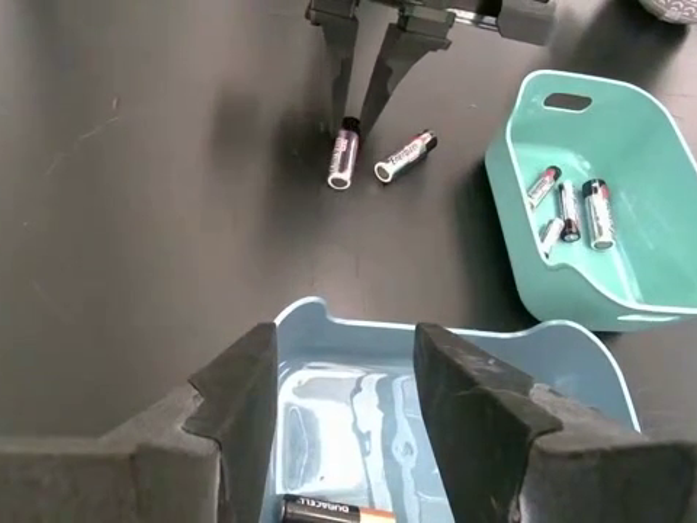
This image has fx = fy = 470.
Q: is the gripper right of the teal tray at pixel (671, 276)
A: No
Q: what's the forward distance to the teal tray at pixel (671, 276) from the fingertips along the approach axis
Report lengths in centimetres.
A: That'd be 14.7 centimetres.
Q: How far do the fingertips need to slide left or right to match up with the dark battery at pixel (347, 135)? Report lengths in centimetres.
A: Best guess: 2.2 centimetres right.
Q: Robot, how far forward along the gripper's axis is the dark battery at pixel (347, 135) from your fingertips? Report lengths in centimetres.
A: 21.8 centimetres from the fingertips.
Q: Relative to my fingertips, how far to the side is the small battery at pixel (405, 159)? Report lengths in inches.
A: Approximately 2.3 inches right.
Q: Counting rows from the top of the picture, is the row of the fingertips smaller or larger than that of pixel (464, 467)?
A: The row number is smaller for the fingertips.
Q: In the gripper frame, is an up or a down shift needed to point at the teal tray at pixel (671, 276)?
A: Go down.
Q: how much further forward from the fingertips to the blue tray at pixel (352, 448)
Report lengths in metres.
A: 0.076 metres from the fingertips.
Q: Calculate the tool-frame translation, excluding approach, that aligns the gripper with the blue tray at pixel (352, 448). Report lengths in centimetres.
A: It's 1.5 centimetres right and 9.9 centimetres down.
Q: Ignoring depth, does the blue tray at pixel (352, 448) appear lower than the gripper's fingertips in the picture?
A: Yes.
